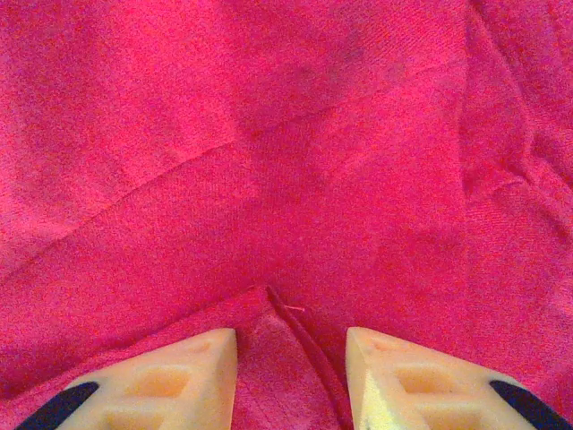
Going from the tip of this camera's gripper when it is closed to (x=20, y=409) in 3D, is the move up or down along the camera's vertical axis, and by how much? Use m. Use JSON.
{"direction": "down", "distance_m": 0.020}

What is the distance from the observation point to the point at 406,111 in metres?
0.091

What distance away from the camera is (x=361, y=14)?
0.085 m

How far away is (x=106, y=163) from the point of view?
90 millimetres

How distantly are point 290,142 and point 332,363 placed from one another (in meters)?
0.065

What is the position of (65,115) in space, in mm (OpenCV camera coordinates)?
(-57, -25, 88)

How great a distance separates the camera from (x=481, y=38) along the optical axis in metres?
0.087

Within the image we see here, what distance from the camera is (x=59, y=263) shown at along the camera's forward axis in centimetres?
9.5

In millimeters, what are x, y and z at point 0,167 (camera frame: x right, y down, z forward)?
(-73, -11, 87)

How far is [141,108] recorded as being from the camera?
0.089 metres

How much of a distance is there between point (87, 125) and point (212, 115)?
0.105 ft

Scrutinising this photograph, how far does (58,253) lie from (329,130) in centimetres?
8.0

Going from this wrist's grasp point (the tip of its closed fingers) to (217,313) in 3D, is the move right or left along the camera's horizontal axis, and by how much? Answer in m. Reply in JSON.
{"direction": "left", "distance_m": 0.021}

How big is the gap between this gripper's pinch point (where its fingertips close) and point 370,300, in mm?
25

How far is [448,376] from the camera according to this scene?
68 millimetres

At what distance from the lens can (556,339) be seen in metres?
0.105

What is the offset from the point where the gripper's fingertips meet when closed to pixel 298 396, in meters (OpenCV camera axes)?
(0.002, 0.017, 0.006)

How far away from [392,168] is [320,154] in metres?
0.020

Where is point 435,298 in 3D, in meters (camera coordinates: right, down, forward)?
(0.042, 0.025, 0.101)

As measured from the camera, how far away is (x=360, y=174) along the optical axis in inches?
3.72

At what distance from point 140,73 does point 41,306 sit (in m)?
0.069

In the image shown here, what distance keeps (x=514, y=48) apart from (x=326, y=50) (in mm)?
47
